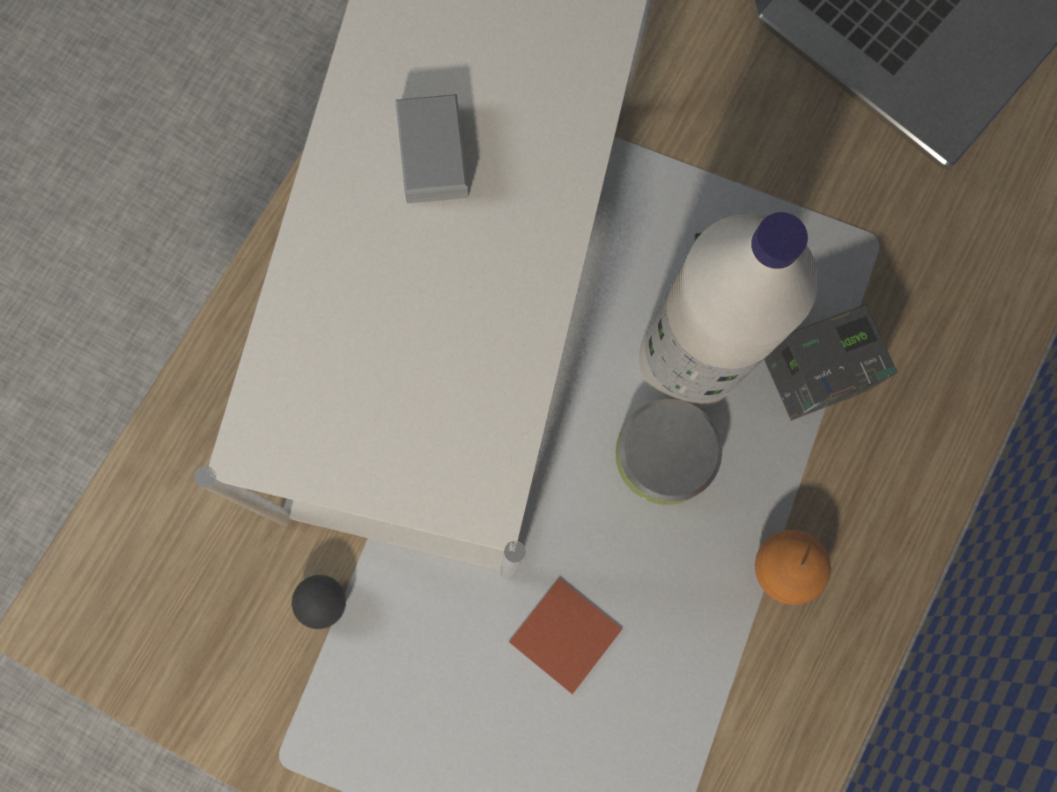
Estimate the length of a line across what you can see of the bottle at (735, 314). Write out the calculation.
Actual span ≈ 8.4 cm
Endpoints: (683, 263), (771, 350)
Span in the image = sqrt((771 - 683)^2 + (350 - 263)^2) = 124 px
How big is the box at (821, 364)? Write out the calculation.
Actual span ≈ 9.5 cm
Endpoints: (775, 382), (883, 340)
Span in the image = sqrt((883 - 775)^2 + (382 - 340)^2) = 116 px
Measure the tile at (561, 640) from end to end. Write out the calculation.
Actual span ≈ 6.5 cm
Endpoints: (541, 667), (591, 603)
Span in the image = sqrt((591 - 541)^2 + (667 - 603)^2) = 81 px
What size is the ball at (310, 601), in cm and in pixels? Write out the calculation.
Actual span ≈ 4.1 cm
Endpoints: (291, 601), (345, 601)
Span in the image = 345 - 291 = 54 px
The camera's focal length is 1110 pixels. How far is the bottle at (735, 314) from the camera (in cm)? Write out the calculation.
Distance = focal length * actual span / span in the image = 1110 * 8.4 / 124 = 75.2 cm
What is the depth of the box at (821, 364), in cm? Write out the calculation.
Distance = focal length * actual span / span in the image = 1110 * 9.5 / 116 = 90.9 cm
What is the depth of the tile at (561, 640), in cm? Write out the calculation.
Distance = focal length * actual span / span in the image = 1110 * 6.5 / 81 = 89.1 cm
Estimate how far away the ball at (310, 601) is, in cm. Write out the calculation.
Distance = focal length * actual span / span in the image = 1110 * 4.1 / 54 = 84.3 cm
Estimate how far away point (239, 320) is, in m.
0.952
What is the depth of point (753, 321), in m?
0.706
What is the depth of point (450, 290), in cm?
68.8
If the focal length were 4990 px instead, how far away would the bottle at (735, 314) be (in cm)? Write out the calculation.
Distance = focal length * actual span / span in the image = 4990 * 8.4 / 124 = 338.0 cm
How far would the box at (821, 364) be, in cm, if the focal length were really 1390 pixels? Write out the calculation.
Distance = focal length * actual span / span in the image = 1390 * 9.5 / 116 = 113.8 cm
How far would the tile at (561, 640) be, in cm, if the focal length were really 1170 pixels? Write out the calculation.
Distance = focal length * actual span / span in the image = 1170 * 6.5 / 81 = 93.9 cm
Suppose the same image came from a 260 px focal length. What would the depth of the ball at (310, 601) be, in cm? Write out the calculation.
Distance = focal length * actual span / span in the image = 260 * 4.1 / 54 = 19.7 cm
